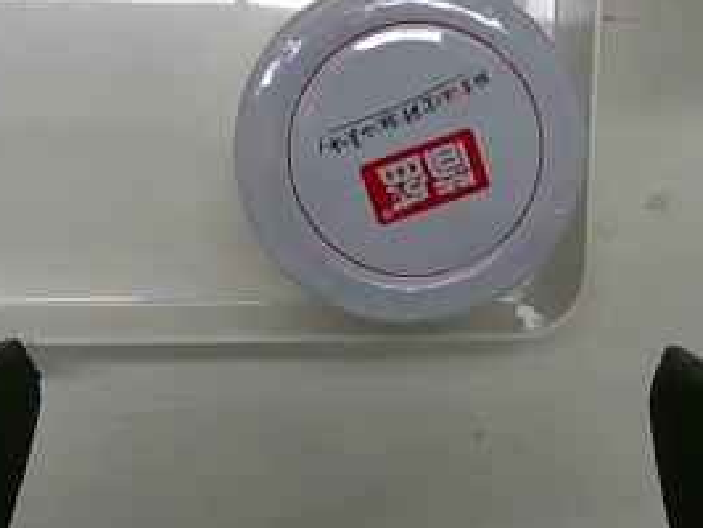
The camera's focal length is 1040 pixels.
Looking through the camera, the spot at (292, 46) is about 174 millimetres away.
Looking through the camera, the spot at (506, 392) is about 291 millimetres away.
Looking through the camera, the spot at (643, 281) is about 287 millimetres away.
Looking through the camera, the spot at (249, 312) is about 279 millimetres away.
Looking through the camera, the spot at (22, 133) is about 268 millimetres away.
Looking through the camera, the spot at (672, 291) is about 288 millimetres away.
